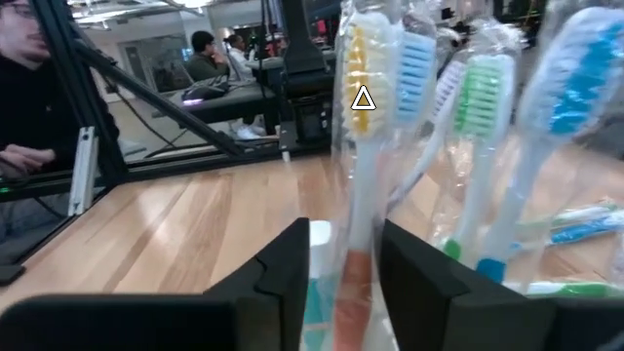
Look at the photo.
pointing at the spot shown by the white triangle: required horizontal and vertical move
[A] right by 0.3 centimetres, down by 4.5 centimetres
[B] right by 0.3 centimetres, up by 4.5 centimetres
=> [B]
